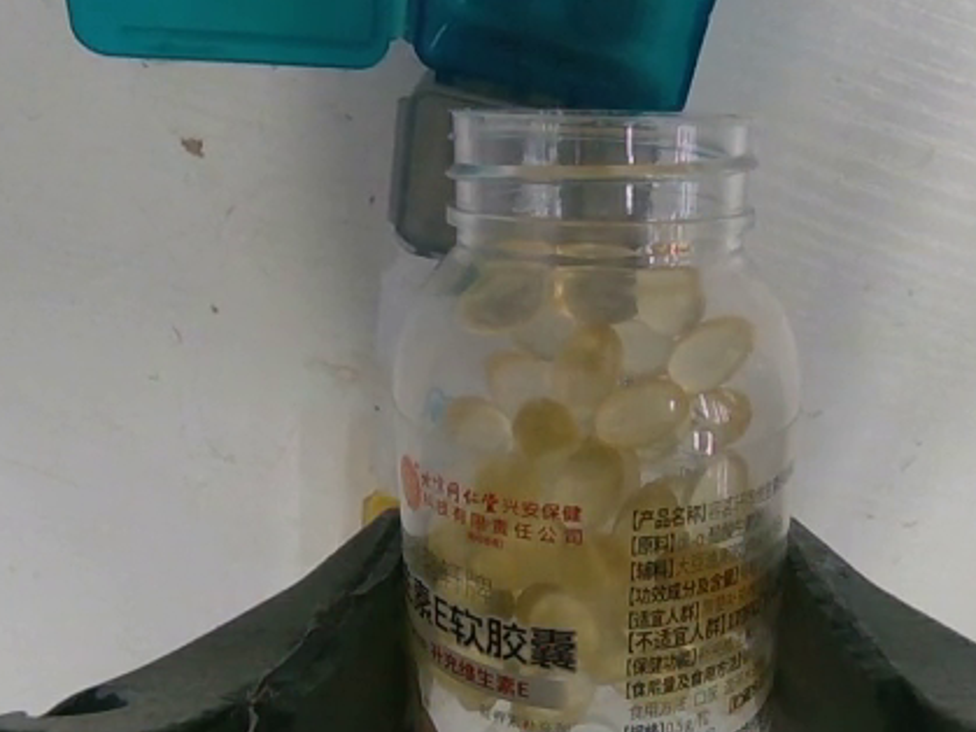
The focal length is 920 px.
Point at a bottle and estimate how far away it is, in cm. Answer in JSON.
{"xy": [599, 357], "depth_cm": 9.3}
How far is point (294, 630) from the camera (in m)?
0.09
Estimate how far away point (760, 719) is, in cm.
11.9
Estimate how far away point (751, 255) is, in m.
0.17
